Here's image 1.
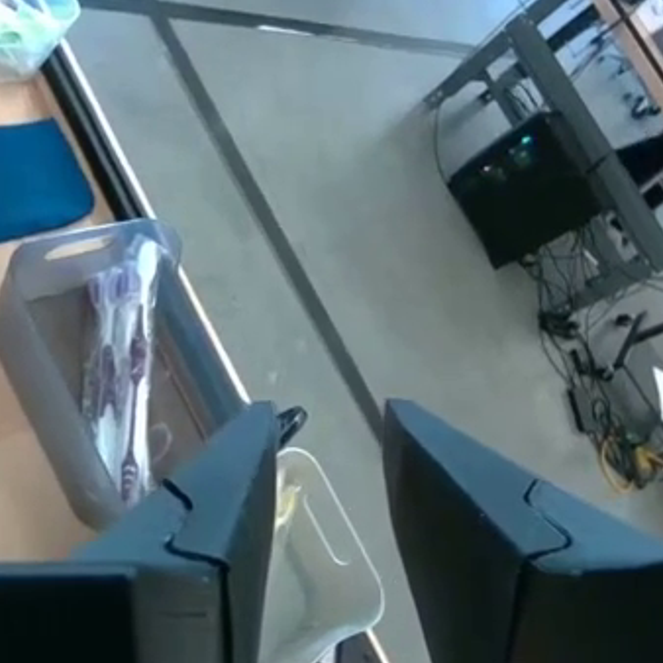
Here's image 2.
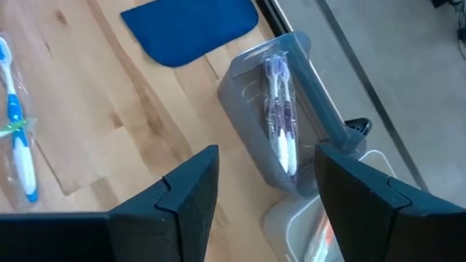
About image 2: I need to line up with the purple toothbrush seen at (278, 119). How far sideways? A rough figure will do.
Maybe 3 cm right.
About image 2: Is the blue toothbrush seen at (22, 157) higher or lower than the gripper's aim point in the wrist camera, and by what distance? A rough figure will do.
Just 9 cm down.
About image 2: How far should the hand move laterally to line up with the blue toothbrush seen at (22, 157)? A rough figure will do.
Should be 25 cm left.
